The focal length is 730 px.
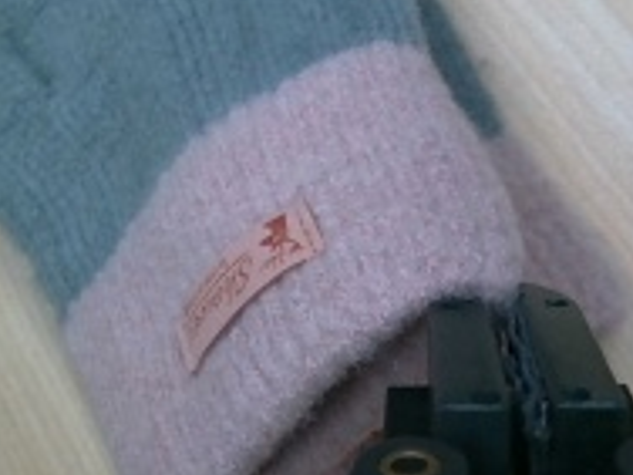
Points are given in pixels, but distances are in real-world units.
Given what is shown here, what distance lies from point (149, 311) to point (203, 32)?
0.210 ft

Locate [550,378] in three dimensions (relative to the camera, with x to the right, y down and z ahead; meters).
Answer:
(0.026, 0.015, 0.077)

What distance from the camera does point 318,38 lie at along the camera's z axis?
0.159 m

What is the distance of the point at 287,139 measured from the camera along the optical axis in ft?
0.453

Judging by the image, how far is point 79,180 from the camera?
0.174 meters

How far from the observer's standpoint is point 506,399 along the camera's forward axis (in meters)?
0.074

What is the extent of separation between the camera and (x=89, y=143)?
17.4cm

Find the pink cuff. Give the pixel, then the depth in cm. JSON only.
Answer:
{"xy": [314, 247], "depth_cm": 11.7}

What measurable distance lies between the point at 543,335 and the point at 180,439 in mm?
66

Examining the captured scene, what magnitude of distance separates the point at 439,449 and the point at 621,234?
0.112 m

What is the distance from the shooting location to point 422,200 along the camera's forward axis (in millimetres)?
114

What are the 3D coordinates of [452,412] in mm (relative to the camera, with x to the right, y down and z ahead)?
(14, 18, 73)

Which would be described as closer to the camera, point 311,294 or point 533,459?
point 533,459

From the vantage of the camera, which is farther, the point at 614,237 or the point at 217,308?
the point at 614,237

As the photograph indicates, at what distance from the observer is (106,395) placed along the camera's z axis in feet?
0.487

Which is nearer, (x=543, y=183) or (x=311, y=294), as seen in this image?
(x=311, y=294)

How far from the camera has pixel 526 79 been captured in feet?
0.592
